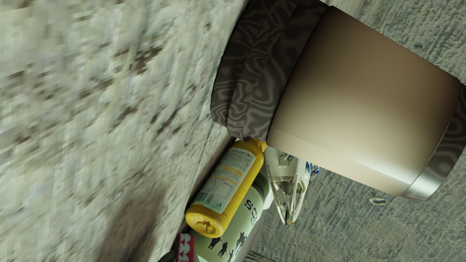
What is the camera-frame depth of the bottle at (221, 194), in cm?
57.9
